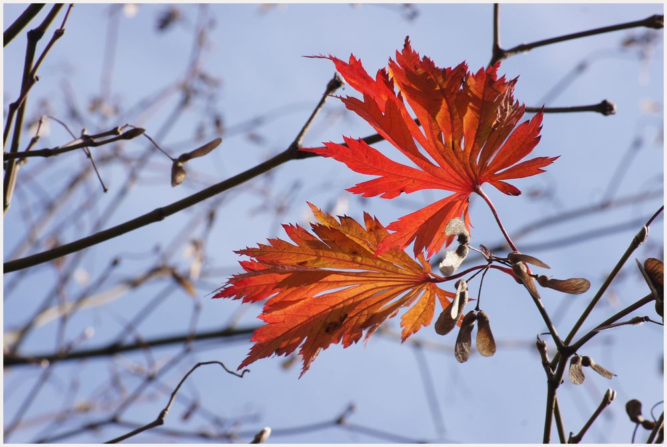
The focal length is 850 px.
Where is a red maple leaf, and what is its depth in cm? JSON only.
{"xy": [442, 143], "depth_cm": 38.5}
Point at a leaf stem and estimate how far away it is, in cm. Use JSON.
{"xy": [497, 217], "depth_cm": 36.6}
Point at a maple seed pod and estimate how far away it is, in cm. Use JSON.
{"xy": [565, 284], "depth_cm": 33.2}
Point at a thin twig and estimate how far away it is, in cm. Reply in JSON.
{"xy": [175, 205], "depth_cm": 38.2}
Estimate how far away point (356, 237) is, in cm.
37.6
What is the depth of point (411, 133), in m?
0.387
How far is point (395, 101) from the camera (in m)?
0.375
